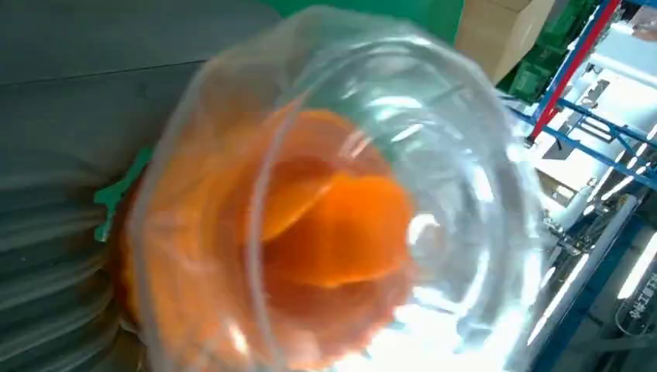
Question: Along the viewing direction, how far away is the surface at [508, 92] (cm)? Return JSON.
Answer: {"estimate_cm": 269.5}

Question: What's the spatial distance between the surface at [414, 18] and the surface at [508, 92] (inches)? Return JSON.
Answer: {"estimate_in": 100.0}

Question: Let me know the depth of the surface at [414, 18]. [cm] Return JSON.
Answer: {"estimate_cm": 56.3}

